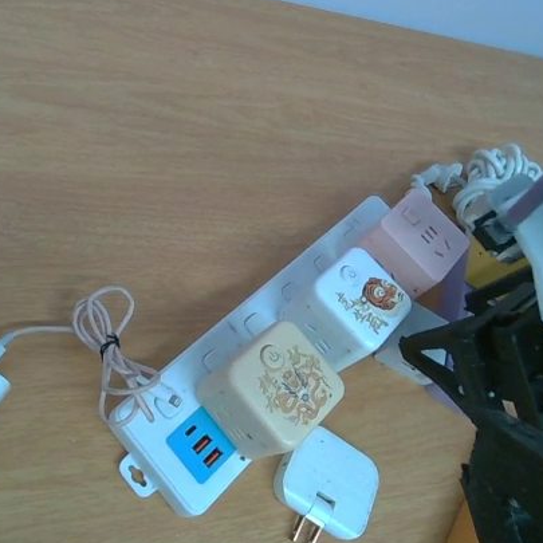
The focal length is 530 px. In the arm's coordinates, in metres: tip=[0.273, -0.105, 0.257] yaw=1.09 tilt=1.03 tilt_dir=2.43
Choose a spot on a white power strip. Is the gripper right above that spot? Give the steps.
White power strip: pixel (150, 468)
Spot straight below the gripper: (62, 521)
Error right in the picture ~ 0.043 m
Error up in the picture ~ 0.027 m
Picture right, in the arm's axes = (cos(yaw), sin(yaw)) = (cos(1.09), sin(1.09)) = (0.462, 0.887)
Picture up, in the arm's axes = (-sin(yaw), cos(yaw)) = (-0.887, 0.462)
Move = error right * picture right + error up * picture up = 0.043 * (0.462, 0.887) + 0.027 * (-0.887, 0.462) = (-0.004, 0.051) m
Target = tip + move = (0.273, -0.105) + (-0.004, 0.051) = (0.269, -0.054) m
Distance to move = sqrt((-0.004)**2 + 0.051**2) = 0.051 m
Lined up (within 0.02 m)? 0.051 >= 0.02, so no
